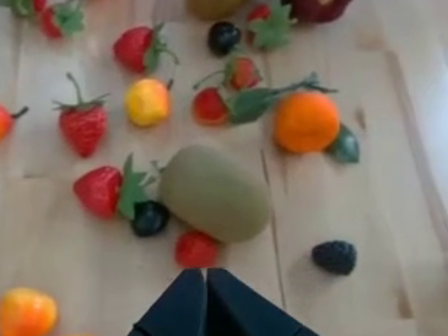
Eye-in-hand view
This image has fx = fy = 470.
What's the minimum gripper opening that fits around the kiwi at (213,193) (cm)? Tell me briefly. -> A gripper closing on the kiwi at (213,193) needs an opening of about 4.6 cm.
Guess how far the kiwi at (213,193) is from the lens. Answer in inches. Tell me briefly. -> The camera is separated from the kiwi at (213,193) by 10.9 in.
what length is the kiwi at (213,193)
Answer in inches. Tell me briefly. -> In real life, the kiwi at (213,193) is about 2.7 in long.
